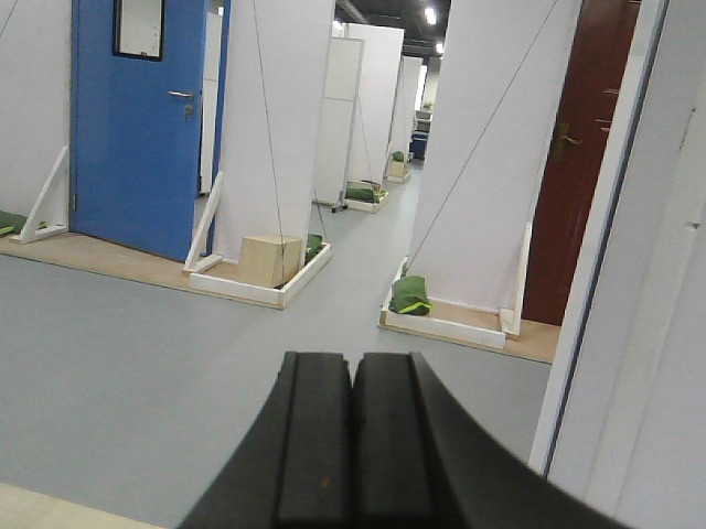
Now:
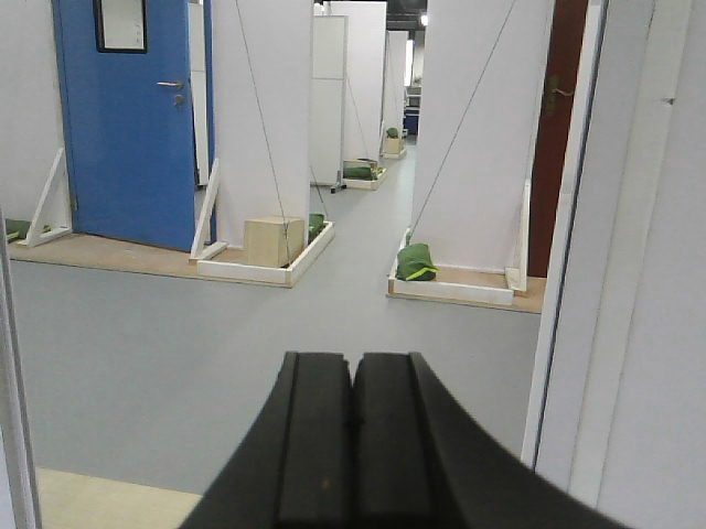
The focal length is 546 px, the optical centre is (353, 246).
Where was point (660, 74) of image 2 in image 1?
[687, 198]
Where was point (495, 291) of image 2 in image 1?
[488, 332]
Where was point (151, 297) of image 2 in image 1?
[140, 307]
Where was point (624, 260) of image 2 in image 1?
[633, 383]
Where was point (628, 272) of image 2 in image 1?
[636, 396]
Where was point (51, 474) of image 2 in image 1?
[16, 492]
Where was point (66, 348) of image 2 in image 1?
[48, 355]
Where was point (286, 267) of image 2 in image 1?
[279, 288]
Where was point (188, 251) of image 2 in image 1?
[182, 262]
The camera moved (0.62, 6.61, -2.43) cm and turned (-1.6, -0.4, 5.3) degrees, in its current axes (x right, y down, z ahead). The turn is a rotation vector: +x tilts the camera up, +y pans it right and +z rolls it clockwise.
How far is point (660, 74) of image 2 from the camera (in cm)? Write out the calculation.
Match in image 1: (687, 198)
Lens distortion: small
Corrected for the turn = (687, 198) rotated by (1.6, 0.4, -5.3) degrees = (687, 151)
Shift in y = 151 - 74 = 77 px
Pixels from centre = 151 - 246 = -95 px
Depth = (focal length · move down - pixels from centre · move ahead) / shift = (546 · 6.61 - (-95) · (-2.43)) / 77 = (3609.06 - 230.85) / 77 = 3378.21 / 77 = 43.9 cm
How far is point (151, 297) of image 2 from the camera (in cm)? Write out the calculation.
Match in image 1: (140, 307)
Lens distortion: small
Corrected for the turn = (140, 307) rotated by (1.6, 0.4, -5.3) degrees = (151, 311)
Shift in y = 311 - 297 = 14 px
Pixels from centre = 311 - 246 = 65 px
Depth = (focal length · move down - pixels from centre · move ahead) / shift = (546 · 6.61 - 65 · (-2.43)) / 14 = (3609.06 - (-157.95)) / 14 = 3767.01 / 14 = 269.1 cm
